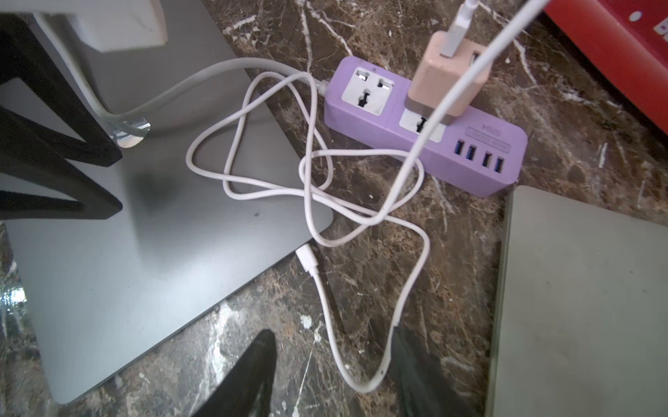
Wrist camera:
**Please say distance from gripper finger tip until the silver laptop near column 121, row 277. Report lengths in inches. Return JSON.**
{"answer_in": 6.6}

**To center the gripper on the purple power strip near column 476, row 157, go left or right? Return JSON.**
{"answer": "right"}

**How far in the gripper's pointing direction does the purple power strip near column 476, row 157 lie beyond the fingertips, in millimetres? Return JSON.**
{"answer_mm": 111}

